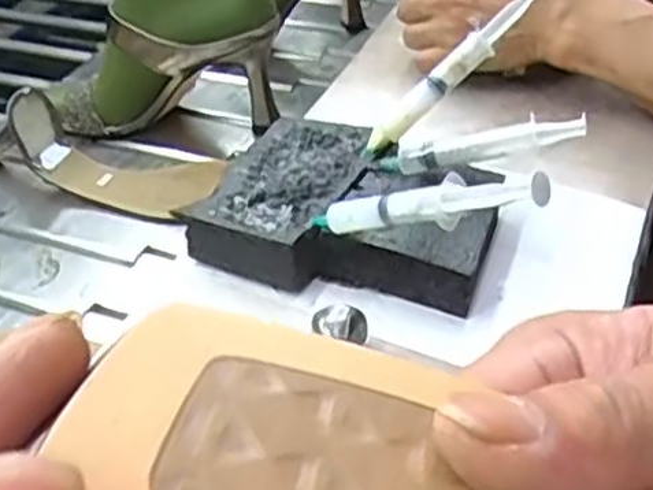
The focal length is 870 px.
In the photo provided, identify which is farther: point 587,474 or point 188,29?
point 188,29

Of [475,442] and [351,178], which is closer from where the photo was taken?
[475,442]

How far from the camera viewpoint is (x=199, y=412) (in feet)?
0.43

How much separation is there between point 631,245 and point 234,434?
1.488 feet

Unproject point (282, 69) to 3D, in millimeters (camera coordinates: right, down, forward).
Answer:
(-42, -170, 842)

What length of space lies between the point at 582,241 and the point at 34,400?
1.579 feet

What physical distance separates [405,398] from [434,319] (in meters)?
0.31

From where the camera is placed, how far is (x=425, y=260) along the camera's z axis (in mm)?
461

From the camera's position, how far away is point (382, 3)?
93.2cm

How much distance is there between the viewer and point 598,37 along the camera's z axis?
58.9 centimetres

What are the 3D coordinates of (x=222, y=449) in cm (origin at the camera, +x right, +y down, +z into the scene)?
(-1.5, 3.0, 12.9)

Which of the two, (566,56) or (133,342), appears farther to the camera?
(566,56)

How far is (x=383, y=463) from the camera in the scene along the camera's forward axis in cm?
14.4

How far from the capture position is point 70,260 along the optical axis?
2.013ft

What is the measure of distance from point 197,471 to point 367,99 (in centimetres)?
55.8

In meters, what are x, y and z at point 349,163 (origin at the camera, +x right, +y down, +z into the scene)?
(0.014, -0.049, 0.526)

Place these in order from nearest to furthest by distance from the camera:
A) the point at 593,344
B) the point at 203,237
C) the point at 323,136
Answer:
the point at 593,344 < the point at 203,237 < the point at 323,136

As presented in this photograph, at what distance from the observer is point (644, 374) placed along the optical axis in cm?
16.5

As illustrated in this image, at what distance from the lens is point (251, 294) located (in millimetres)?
486

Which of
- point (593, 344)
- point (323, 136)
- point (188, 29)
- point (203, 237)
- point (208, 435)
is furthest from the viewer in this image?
point (188, 29)

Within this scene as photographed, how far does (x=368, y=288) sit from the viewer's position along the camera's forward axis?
48.4 centimetres

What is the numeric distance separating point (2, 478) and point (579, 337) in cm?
13.1

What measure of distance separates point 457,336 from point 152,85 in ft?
1.23
